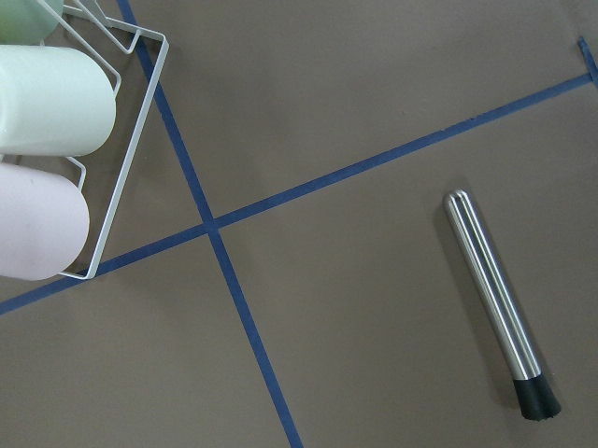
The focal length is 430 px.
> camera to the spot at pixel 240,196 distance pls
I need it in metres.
0.394 m
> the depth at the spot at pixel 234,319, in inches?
15.1 in
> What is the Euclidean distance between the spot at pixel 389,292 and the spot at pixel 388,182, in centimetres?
10.1 cm
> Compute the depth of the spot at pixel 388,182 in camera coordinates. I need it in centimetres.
40.3 cm
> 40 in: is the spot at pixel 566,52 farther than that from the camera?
No
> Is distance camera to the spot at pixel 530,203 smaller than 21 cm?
No
